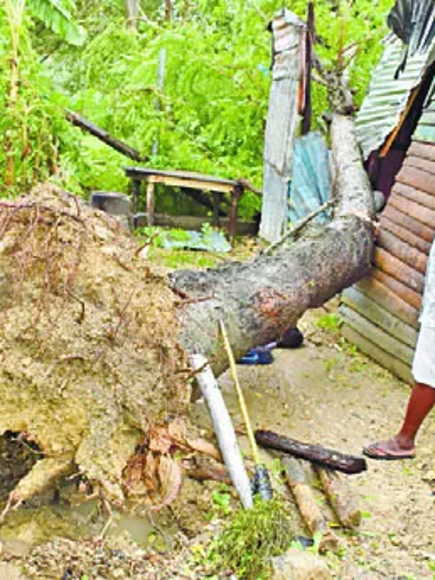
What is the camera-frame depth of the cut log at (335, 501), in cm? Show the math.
Edges: (323, 467), (353, 529)
Actual span across the view ~ 42.3 cm
Apparent span = sqrt((353 - 323)**2 + (529 - 467)**2) = 69 px
Focal length ~ 710 px
Depth = focal length * actual span / apparent span = 710 * 42.3 / 69 = 435.3 cm
